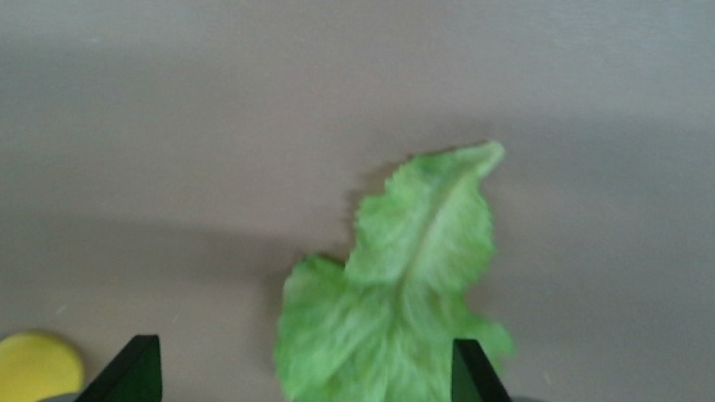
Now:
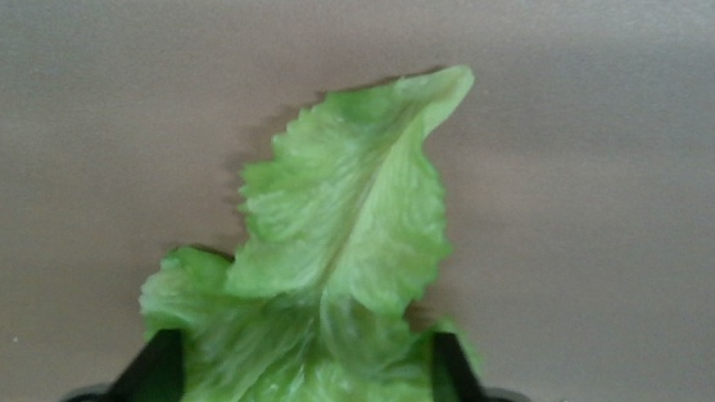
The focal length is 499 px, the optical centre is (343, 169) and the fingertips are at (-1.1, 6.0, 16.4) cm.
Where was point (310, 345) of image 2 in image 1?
[392, 322]
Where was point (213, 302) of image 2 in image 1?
[331, 290]
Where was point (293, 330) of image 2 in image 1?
[384, 309]
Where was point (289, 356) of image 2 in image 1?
[379, 329]
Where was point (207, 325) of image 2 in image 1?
[327, 306]
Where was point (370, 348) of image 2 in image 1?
[436, 319]
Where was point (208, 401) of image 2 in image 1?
[325, 360]
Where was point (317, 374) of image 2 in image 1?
[397, 342]
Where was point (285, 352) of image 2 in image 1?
[377, 325]
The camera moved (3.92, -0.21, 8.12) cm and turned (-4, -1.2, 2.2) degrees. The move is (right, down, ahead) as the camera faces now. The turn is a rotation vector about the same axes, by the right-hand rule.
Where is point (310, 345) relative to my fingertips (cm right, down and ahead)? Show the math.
Same point in image 1: (392, 322)
Lens distortion: small
Corrected for the turn = (392, 322) rotated by (4, 1.2, -2.2) degrees = (407, 283)
Parallax in x = 407 - 310 = 97 px
Pixels from centre = 407 - 343 = 64 px
Depth = (focal length × move right - pixels from centre × move ahead) / parallax = (499 × 3.92 - 64 × 8.12) / 97 = (1956.08 - 519.68) / 97 = 1436.4 / 97 = 14.8 cm
Right of the camera = (x - centre x) × depth / focal length = (310 - 343) × 14.8 / 499 = -1.0 cm
Down from the camera = (y - centre y) × depth / focal length = (345 - 169) × 14.8 / 499 = 5.2 cm
Offset = (right, down, depth) - fingertips = (-1.0, 5.2, 14.8) - (-1.1, 6.0, 16.4) = (0.1, -0.8, -1.6) cm
Between the fingers? yes
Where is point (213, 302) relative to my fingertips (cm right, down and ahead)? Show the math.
Same point in image 1: (331, 290)
Lens distortion: small
Corrected for the turn = (331, 290) rotated by (4, 1.2, -2.2) degrees = (345, 254)
Parallax in x = 345 - 213 = 132 px
Pixels from centre = 345 - 343 = 2 px
Depth = (focal length × move right - pixels from centre × move ahead) / parallax = (499 × 3.92 - 2 × 8.12) / 132 = (1956.08 - 16.24) / 132 = 1939.84 / 132 = 14.7 cm
Right of the camera = (x - centre x) × depth / focal length = (213 - 343) × 14.7 / 499 = -3.8 cm
Down from the camera = (y - centre y) × depth / focal length = (302 - 169) × 14.7 / 499 = 3.9 cm
Offset = (right, down, depth) - fingertips = (-3.8, 3.9, 14.7) - (-1.1, 6.0, 16.4) = (-2.7, -2.1, -1.7) cm
Between the fingers? no
